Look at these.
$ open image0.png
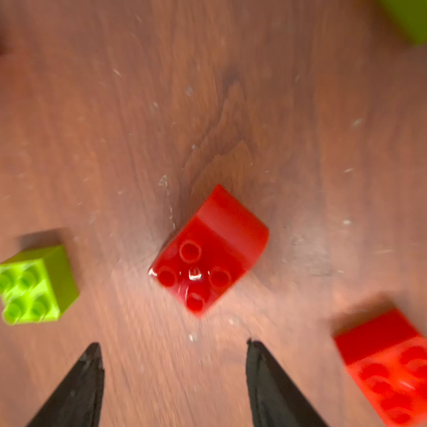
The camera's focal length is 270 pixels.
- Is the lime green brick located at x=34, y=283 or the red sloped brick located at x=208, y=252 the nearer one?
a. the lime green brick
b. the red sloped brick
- b. the red sloped brick
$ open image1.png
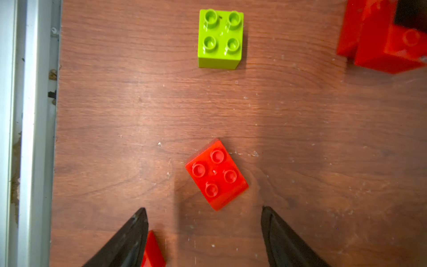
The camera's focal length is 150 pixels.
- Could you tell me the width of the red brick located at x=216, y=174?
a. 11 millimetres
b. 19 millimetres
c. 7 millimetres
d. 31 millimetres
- d. 31 millimetres
